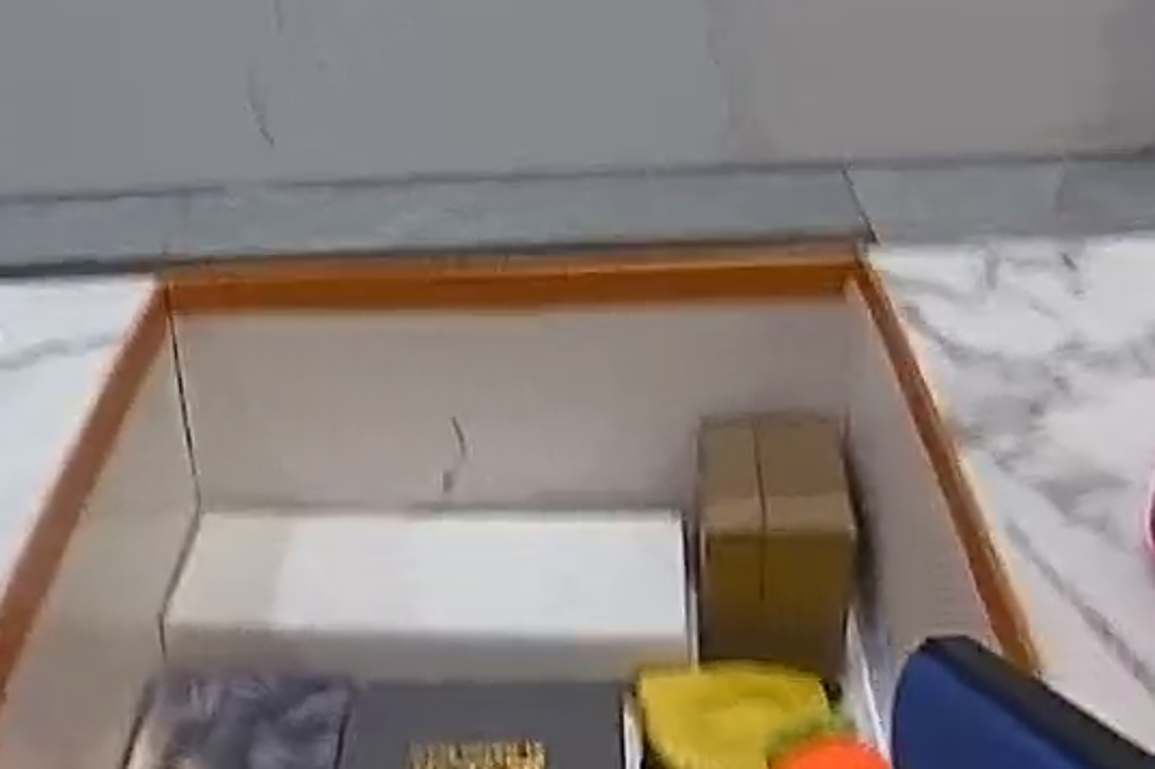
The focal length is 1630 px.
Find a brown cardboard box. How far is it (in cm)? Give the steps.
Location: (773, 484)
Edge pixels: (698, 548), (858, 548)
Size in the image = 858 - 698 = 160 px
True size: about 4.4 cm
Depth = focal length * true size / size in the image = 1630 * 4.4 / 160 = 44.8 cm
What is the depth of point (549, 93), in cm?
184.1
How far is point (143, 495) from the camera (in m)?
0.44
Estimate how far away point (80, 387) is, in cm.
66.1
